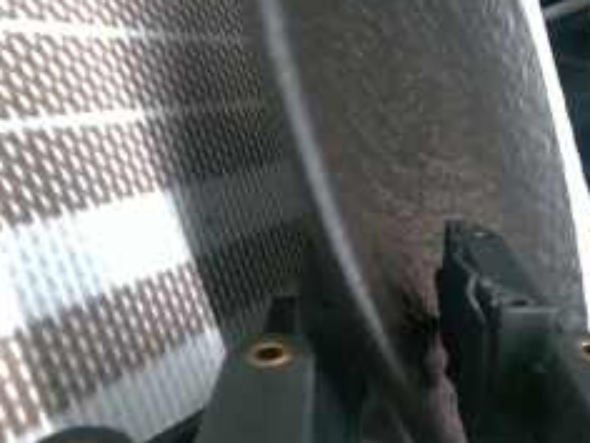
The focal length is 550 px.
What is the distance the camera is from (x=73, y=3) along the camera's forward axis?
3.28 inches

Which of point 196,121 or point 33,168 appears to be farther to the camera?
point 196,121

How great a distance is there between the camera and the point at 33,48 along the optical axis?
77mm

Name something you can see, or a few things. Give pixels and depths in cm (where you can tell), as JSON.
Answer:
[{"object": "plate", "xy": [423, 121]}, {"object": "placemat", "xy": [11, 183], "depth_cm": 7.1}]

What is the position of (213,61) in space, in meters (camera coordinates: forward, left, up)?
(0.105, 0.015, 0.030)

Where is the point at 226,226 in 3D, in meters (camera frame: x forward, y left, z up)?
(0.099, 0.012, -0.001)

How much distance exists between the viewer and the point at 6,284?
2.70 inches

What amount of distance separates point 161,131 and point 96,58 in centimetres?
1.4

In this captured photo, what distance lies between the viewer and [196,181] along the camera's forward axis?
9.6 centimetres

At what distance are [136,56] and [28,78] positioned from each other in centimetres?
1.9

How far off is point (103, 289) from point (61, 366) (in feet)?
0.04

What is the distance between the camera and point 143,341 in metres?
0.08

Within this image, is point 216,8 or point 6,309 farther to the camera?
point 216,8

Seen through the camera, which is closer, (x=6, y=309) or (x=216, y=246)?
(x=6, y=309)

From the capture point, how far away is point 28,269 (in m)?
0.07

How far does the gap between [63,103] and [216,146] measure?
0.03m

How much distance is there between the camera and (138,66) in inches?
3.55

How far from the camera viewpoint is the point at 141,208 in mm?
86
